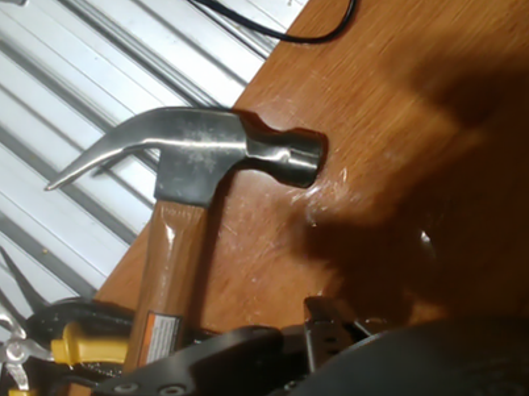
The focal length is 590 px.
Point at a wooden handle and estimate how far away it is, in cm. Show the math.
Position in the image: (180, 220)
Edges: (142, 285), (192, 294)
Size in the image = √((192 - 142)² + (294 - 285)²) = 51 px
Actual size ≈ 2.7 cm
Distance from the camera = focal length × actual size / size in the image = 590 × 2.7 / 51 = 31.2 cm
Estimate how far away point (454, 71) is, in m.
0.312
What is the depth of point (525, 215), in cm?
31.2
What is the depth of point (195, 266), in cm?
30.9
